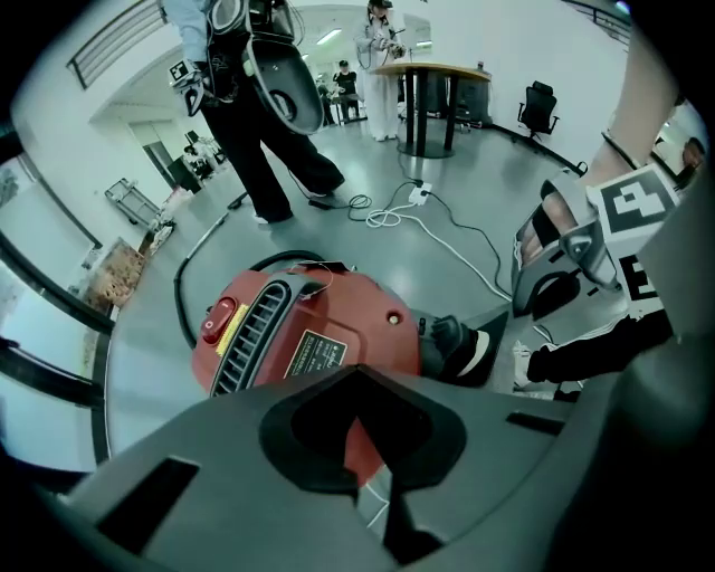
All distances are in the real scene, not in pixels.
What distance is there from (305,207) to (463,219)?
950 millimetres

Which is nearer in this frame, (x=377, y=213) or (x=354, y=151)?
(x=377, y=213)

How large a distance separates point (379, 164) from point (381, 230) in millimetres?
852

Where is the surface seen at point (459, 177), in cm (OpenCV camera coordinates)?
(76.8, -80.5, 102.2)

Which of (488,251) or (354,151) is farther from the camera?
(354,151)

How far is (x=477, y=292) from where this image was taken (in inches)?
22.97

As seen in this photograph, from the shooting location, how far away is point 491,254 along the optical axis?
25.98 inches

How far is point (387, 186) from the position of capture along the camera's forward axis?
1035mm

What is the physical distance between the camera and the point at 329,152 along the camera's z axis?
1591 mm

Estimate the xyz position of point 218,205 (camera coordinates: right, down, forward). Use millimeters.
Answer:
(-1447, -840, 1390)

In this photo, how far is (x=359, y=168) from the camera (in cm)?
124.2

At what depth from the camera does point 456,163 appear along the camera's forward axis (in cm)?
114.6

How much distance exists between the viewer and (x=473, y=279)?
2.008 feet

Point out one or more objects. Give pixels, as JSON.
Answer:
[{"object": "dark label", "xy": [315, 356]}, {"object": "red vacuum cleaner", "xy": [374, 318]}]

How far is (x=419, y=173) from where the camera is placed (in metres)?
1.09

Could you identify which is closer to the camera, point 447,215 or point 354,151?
point 447,215

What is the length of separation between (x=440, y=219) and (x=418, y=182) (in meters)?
0.40

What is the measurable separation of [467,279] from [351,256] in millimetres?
505
